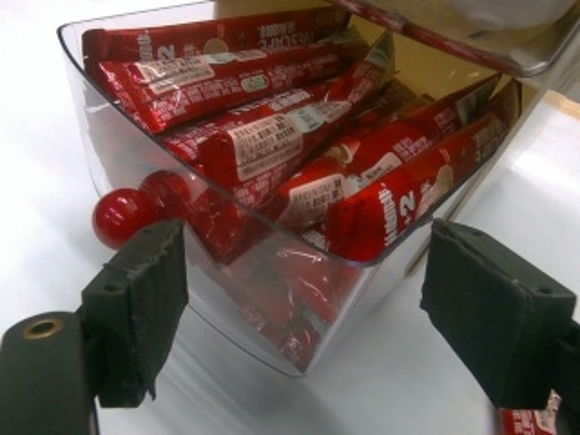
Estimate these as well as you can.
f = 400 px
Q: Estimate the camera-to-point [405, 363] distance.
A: 155 mm
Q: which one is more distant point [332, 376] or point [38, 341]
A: point [332, 376]
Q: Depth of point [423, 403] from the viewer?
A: 146 mm
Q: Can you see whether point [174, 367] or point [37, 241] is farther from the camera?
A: point [37, 241]
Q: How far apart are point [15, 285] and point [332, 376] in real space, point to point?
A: 125 mm
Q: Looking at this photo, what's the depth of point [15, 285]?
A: 145 mm
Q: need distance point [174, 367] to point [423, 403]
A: 91 mm
